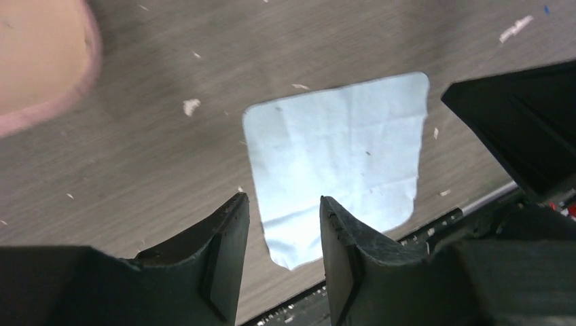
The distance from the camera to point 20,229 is 16.1 cm.
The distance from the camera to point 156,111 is 15.7 cm.
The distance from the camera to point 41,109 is 10.2 cm.
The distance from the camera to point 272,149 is 19.0 cm.
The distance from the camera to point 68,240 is 17.2 cm.
